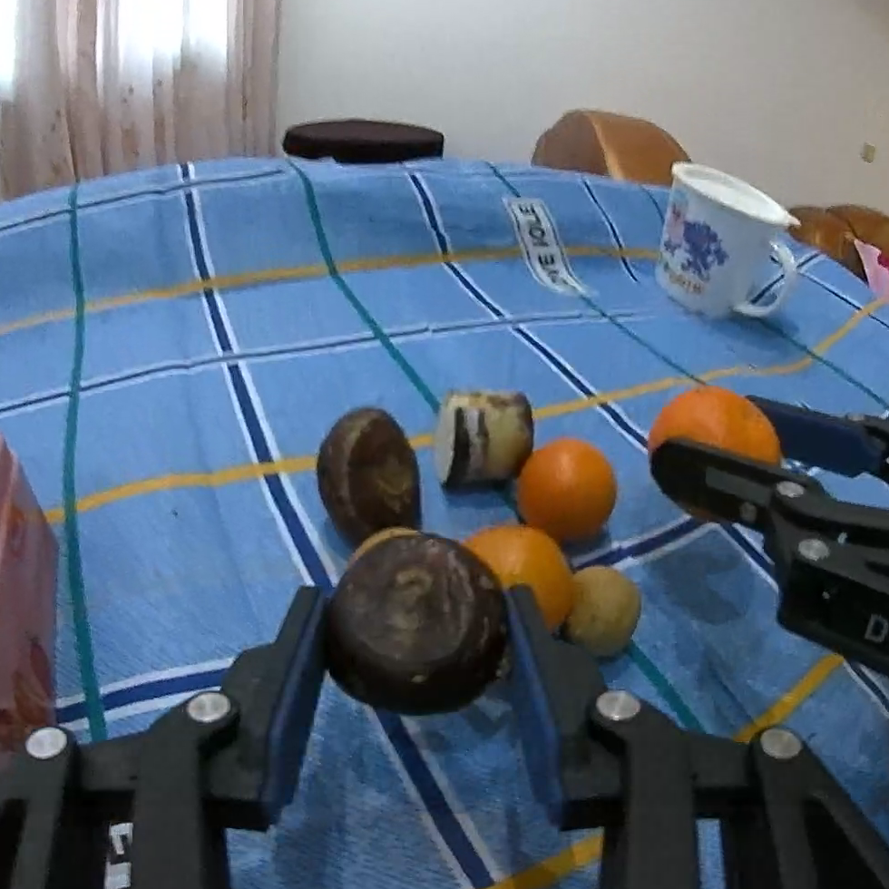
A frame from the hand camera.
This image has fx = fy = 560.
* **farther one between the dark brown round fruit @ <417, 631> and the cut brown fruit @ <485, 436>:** The cut brown fruit.
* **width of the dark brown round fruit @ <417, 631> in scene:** 1.5 inches.
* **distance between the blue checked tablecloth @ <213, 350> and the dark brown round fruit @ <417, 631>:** 7.9 inches.
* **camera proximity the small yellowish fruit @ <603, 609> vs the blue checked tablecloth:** The small yellowish fruit.
